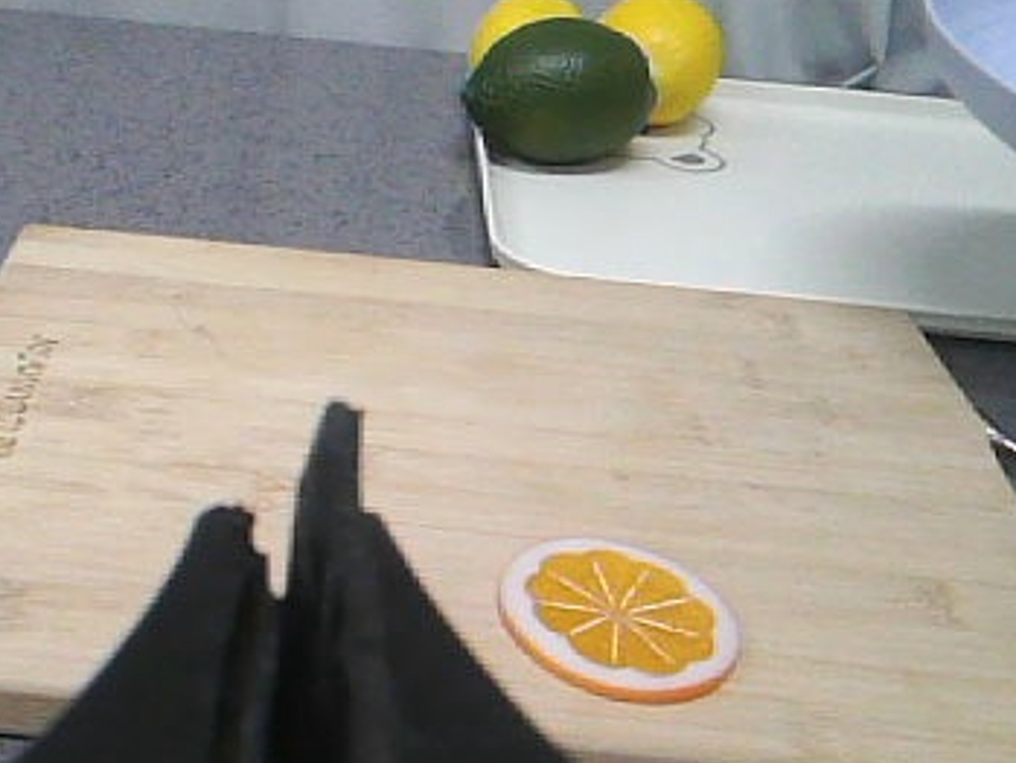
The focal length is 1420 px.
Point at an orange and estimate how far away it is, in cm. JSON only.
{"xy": [609, 615], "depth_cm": 35.6}
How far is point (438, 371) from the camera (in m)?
0.467
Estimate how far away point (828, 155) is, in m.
0.725
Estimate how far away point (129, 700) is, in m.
0.087
